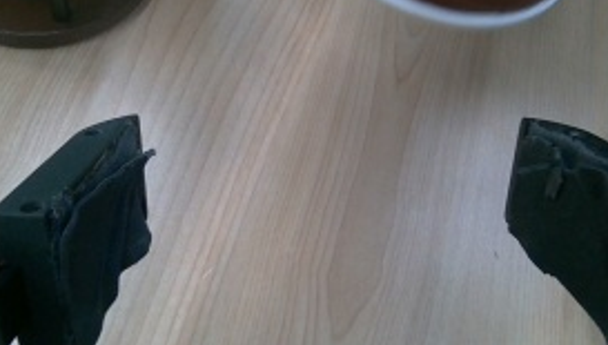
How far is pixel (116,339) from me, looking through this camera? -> 0.177 meters
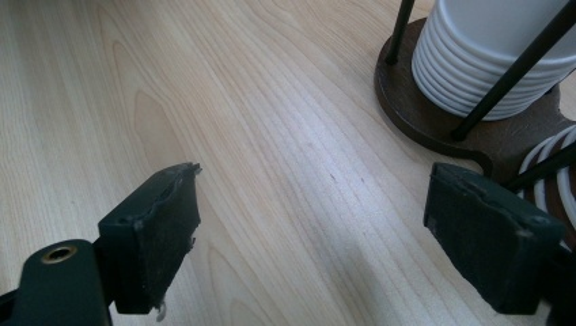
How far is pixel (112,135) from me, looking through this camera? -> 0.199 meters
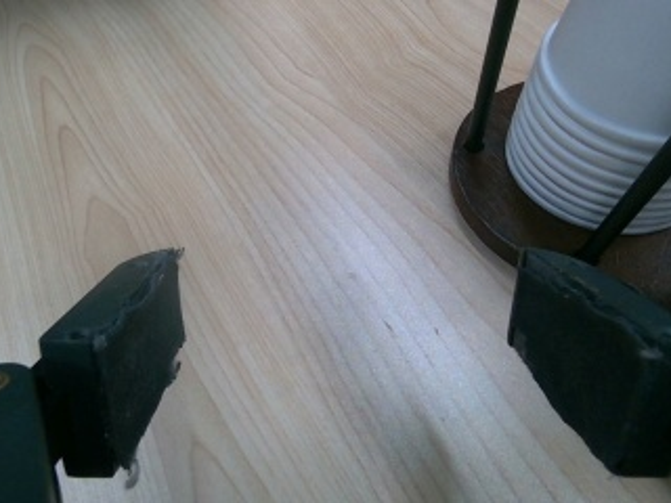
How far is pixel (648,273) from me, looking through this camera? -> 0.166 meters
